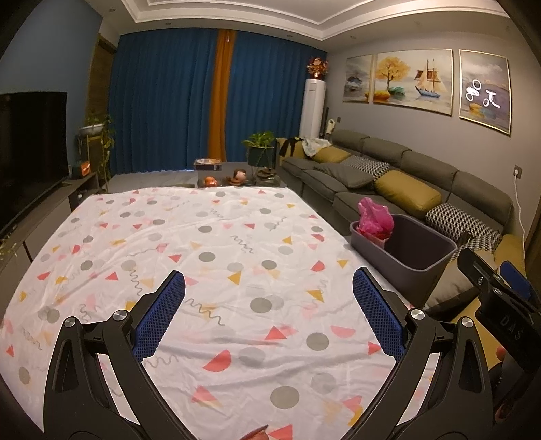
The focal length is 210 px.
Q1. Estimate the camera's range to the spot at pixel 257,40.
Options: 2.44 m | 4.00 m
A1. 2.44 m

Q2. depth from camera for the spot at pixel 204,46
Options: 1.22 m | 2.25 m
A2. 2.25 m

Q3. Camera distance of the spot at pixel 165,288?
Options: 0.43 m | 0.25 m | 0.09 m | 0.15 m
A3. 0.09 m

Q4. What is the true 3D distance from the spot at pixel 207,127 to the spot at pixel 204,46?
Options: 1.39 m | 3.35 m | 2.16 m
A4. 1.39 m

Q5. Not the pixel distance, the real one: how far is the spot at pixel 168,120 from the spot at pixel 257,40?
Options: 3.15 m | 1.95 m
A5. 1.95 m

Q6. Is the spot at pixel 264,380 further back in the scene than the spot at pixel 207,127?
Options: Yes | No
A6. No

